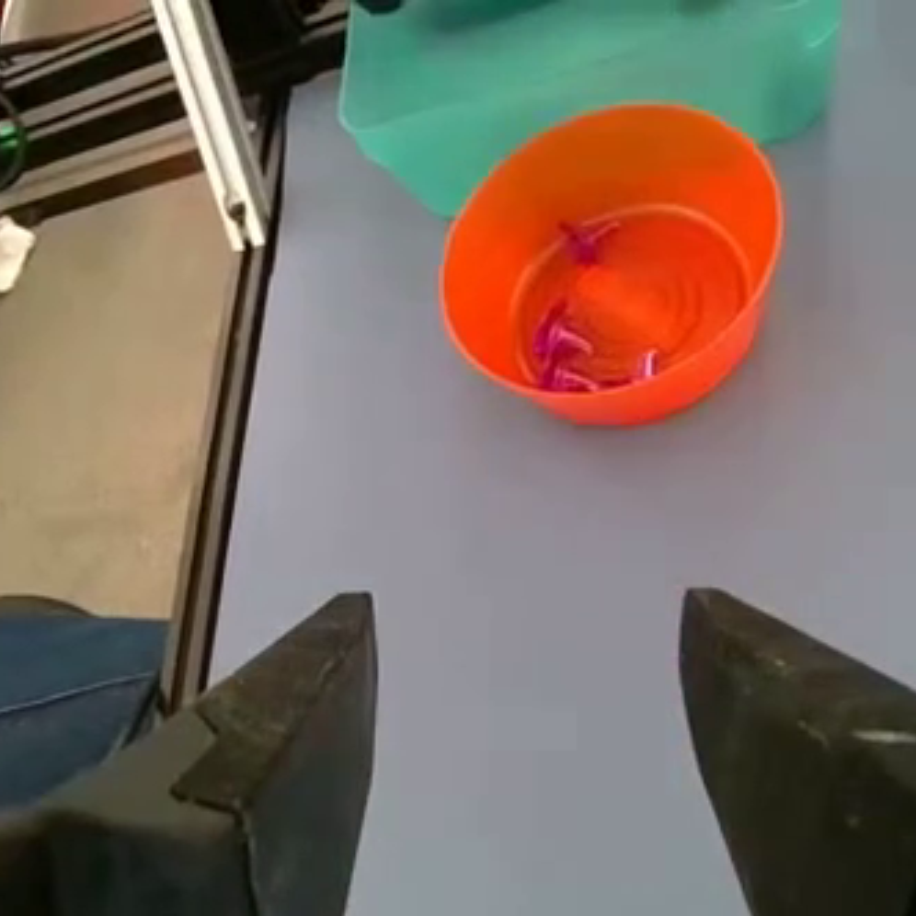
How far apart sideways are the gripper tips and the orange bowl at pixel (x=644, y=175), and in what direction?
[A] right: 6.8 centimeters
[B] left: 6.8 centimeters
[A]
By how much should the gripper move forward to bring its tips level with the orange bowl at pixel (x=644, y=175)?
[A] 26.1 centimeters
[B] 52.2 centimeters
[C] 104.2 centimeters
[A]
